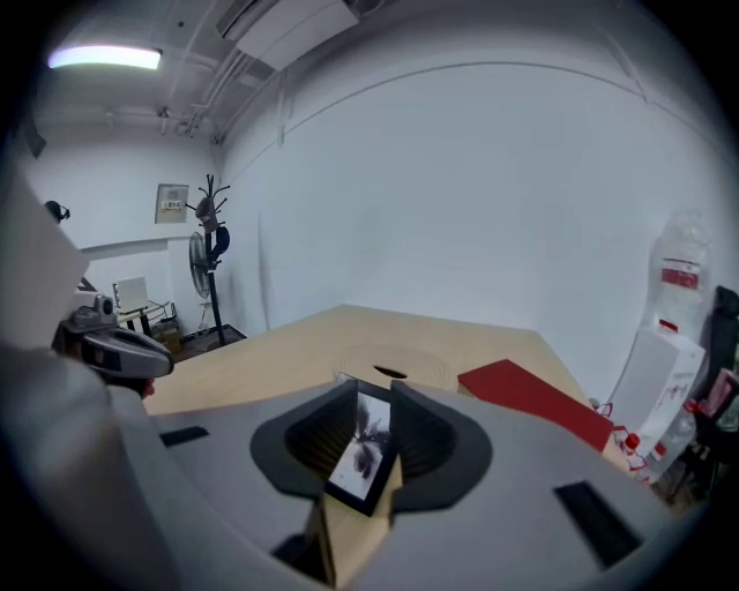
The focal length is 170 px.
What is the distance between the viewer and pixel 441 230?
726 millimetres

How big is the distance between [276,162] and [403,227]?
52.94 inches

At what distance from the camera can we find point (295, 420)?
57mm

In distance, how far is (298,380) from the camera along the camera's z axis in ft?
1.22

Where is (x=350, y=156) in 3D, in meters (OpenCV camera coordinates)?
(-0.127, -0.825, 0.856)

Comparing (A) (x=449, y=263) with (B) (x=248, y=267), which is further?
(B) (x=248, y=267)

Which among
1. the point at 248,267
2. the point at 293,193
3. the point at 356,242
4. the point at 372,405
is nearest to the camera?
the point at 372,405

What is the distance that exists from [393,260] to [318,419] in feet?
2.77

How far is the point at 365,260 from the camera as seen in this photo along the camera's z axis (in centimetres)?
94.2

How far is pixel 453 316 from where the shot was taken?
0.77 meters

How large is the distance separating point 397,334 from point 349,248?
584mm

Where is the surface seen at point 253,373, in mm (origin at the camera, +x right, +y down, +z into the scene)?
(-305, 198, 376)

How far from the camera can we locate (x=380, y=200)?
83.2cm

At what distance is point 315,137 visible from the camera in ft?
3.11

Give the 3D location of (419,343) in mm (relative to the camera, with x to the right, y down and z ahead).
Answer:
(159, 157, 561)

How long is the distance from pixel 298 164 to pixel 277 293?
1066 millimetres

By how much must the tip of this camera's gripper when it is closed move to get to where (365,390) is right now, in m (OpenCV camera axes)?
(-0.002, 0.073, 0.109)

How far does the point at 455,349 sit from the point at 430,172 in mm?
767

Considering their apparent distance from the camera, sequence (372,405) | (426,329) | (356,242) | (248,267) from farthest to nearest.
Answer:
(248,267)
(356,242)
(426,329)
(372,405)

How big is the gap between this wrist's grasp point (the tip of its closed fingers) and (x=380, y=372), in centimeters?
20.9

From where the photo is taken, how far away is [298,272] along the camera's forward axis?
4.029 ft

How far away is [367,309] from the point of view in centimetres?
93.9

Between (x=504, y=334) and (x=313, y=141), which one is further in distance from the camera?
(x=313, y=141)

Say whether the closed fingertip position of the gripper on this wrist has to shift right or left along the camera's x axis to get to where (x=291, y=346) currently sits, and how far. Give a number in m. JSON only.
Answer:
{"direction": "left", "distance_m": 0.256}

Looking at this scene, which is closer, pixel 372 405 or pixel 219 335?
pixel 372 405

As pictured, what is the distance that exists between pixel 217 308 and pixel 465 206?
188.3 centimetres

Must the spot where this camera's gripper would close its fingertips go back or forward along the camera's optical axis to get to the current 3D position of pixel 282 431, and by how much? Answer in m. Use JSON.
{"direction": "back", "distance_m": 0.056}
